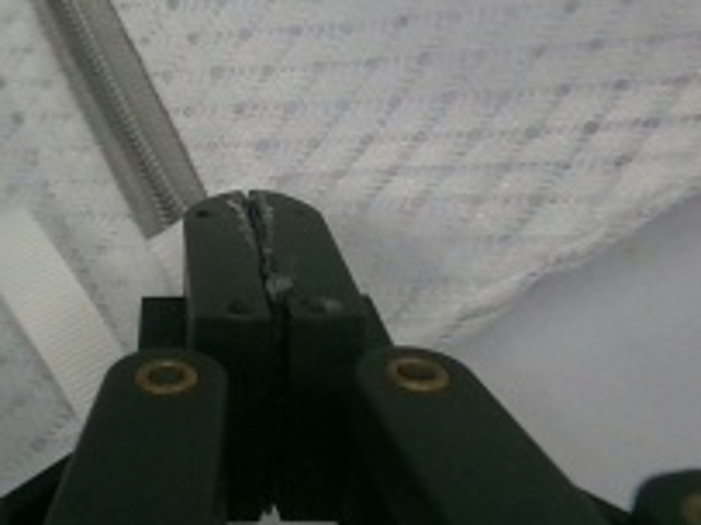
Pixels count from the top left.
- camera to pixel (91, 29) distance pls
- about 4.5 in
- camera to pixel (588, 405) distance pls
- about 4.5 in
- camera to pixel (606, 253) distance pls
- about 4.8 in
- camera to pixel (495, 305) distance pls
- about 4.2 in
- camera to pixel (581, 374) distance pls
- about 4.6 in
- camera to pixel (678, 354) distance pls
- about 4.6 in
- Straight-line distance, pixel (606, 253) to pixel (588, 405)?
- about 0.9 in
- Depth reading at pixel (115, 519)?
- about 2.0 in
